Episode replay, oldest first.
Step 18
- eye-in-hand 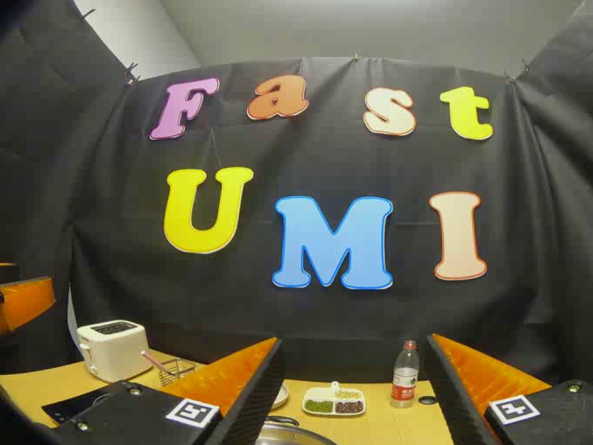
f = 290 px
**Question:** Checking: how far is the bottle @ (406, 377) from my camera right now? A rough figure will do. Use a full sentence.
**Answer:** Seen from the camera, the bottle @ (406, 377) lies at a depth of 53 centimetres.

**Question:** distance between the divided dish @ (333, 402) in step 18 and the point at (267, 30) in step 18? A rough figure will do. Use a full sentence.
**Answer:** The 3D distance between the divided dish @ (333, 402) in step 18 and the point at (267, 30) in step 18 comes to 287 centimetres.

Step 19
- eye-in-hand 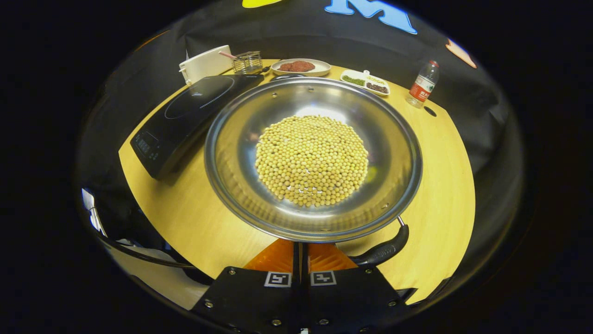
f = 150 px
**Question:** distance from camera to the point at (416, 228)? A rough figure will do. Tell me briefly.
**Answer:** The point at (416, 228) sits 16 centimetres from the camera.

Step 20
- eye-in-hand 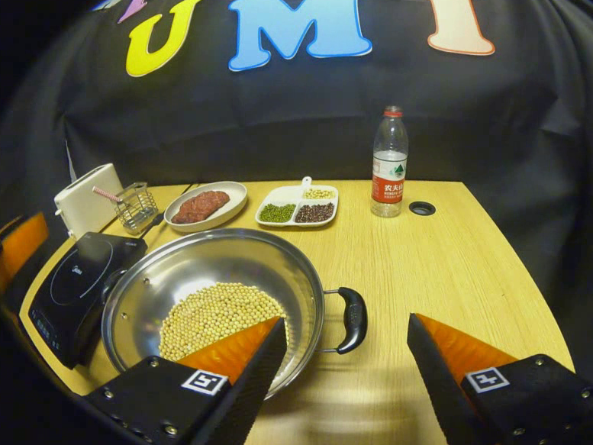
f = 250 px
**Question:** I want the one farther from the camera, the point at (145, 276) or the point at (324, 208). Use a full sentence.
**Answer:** When the point at (145, 276) and the point at (324, 208) are compared by camera distance, the farther is the point at (324, 208).

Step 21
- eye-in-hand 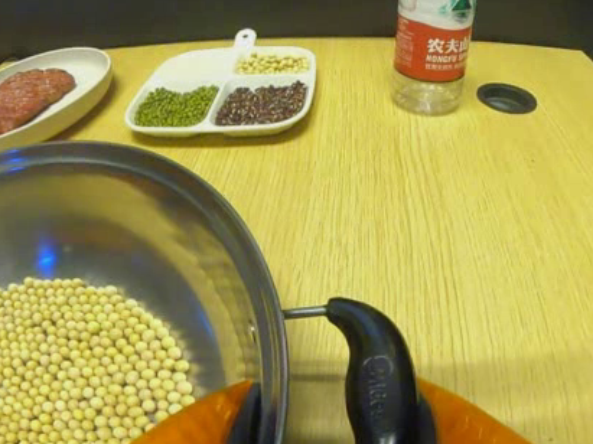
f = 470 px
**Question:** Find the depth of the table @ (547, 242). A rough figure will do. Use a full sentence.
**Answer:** Judging by eye, the table @ (547, 242) is 25 centimetres from the camera.

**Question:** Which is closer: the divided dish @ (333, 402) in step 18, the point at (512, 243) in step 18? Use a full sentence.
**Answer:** Looking at the divided dish @ (333, 402) in step 18 and the point at (512, 243) in step 18, the camera sits closer to the divided dish @ (333, 402) in step 18.

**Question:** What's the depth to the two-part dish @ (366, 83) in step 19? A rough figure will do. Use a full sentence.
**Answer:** The distance from the camera to the two-part dish @ (366, 83) in step 19 is 35 centimetres.

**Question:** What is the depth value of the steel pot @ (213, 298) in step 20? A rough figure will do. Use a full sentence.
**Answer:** From where the picture was taken, the steel pot @ (213, 298) in step 20 is about 31 centimetres away.

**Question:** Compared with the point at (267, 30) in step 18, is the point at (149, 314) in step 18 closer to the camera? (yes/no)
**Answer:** Yes

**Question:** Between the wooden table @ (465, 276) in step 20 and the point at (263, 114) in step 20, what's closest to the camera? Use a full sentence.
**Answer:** Between the wooden table @ (465, 276) in step 20 and the point at (263, 114) in step 20, the one closer to the camera is the wooden table @ (465, 276) in step 20.

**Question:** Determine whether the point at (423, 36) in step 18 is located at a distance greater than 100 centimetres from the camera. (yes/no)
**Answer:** Yes

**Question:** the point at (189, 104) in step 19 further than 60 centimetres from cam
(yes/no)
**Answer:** No

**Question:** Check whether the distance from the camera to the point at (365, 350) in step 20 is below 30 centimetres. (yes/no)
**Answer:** Yes

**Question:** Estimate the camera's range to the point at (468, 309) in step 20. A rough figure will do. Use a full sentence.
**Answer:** Judging by eye, the point at (468, 309) in step 20 is 23 centimetres from the camera.

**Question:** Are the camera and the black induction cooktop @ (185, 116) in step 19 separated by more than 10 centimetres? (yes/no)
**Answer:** Yes

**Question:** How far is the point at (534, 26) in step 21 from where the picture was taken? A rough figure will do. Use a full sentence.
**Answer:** The depth at the point at (534, 26) in step 21 is 43 centimetres.

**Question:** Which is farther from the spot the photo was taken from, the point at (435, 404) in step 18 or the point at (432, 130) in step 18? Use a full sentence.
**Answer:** From the camera's viewpoint, the farther of the point at (435, 404) in step 18 and the point at (432, 130) in step 18 is the point at (432, 130) in step 18.

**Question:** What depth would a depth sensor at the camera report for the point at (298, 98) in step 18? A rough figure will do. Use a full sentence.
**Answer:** The point at (298, 98) in step 18 lies at roughly 97 centimetres from the camera.

